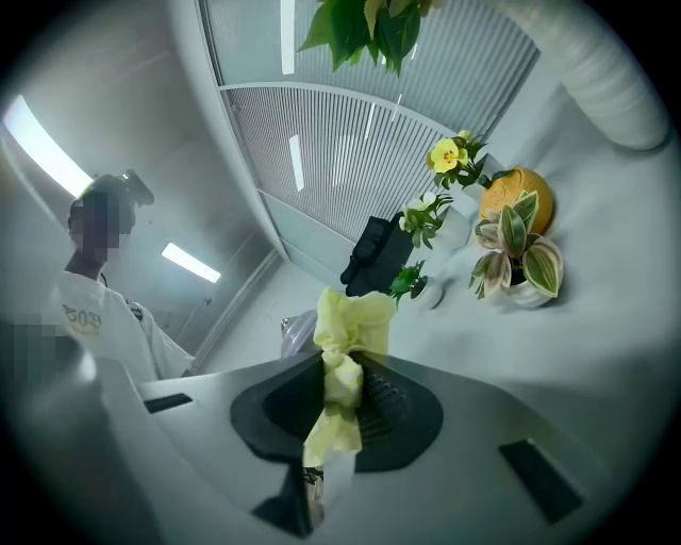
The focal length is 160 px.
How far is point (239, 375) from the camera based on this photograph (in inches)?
2.34

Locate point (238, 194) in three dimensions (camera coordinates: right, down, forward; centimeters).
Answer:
(-156.8, -122.4, 215.8)

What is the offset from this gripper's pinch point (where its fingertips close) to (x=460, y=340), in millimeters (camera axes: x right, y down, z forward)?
(163, 35, 61)

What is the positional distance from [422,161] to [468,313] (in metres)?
0.728

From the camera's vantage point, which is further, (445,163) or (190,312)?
(190,312)

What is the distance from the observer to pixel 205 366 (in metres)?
2.685

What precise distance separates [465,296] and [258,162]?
6.073 feet

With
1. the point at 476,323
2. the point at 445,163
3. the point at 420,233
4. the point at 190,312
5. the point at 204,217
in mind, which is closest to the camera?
the point at 476,323

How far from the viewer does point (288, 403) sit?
0.210 ft

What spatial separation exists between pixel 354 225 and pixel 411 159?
0.716 meters

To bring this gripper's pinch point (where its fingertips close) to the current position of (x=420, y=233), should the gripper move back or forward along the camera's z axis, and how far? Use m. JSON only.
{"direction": "forward", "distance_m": 0.198}

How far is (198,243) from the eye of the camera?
2052 millimetres

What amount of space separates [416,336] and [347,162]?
95.3 cm

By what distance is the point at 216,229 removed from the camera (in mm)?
2223

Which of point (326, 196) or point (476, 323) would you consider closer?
point (476, 323)

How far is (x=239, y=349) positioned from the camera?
292.6 centimetres

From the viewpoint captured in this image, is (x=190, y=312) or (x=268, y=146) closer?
(x=268, y=146)

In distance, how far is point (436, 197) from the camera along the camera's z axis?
263mm

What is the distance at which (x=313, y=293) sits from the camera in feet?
11.535

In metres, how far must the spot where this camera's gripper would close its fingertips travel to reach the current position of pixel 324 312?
0.025

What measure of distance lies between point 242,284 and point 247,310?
0.585m

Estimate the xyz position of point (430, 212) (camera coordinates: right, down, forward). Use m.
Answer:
(0.192, -0.124, 0.297)

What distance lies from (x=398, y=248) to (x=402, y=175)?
1.315 feet

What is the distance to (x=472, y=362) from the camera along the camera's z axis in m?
0.128

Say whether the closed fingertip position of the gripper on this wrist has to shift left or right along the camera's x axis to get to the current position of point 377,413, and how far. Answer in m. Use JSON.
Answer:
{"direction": "right", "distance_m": 0.030}

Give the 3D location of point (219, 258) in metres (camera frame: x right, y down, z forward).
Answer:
(-2.161, -0.248, 2.540)

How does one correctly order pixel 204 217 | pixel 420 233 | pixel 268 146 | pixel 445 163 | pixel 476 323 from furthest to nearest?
1. pixel 204 217
2. pixel 268 146
3. pixel 420 233
4. pixel 445 163
5. pixel 476 323
